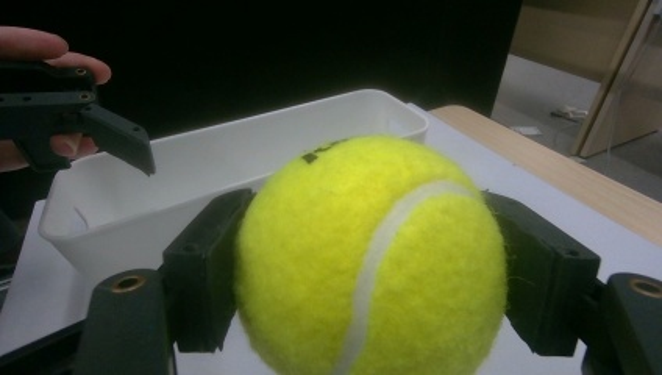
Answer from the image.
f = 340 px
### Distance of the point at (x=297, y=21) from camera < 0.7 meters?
no

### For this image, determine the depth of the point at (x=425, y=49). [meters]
About 1.151 meters from the camera.

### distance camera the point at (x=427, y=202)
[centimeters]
Roughly 6.2 centimeters.

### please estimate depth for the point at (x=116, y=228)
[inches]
Approximately 7.9 inches.

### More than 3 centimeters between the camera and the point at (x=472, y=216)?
yes

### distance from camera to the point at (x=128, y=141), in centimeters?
16.6 centimeters.

